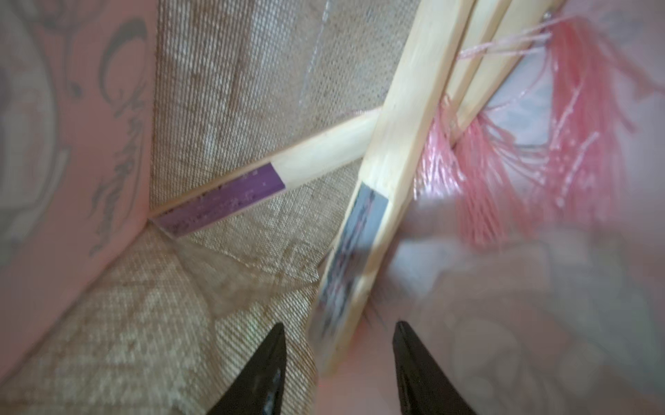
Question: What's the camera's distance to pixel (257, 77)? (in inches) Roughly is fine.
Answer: 4

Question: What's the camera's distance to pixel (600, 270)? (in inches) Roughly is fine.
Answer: 3

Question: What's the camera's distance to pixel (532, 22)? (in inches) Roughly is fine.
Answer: 4

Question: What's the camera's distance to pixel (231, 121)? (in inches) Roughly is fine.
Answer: 5

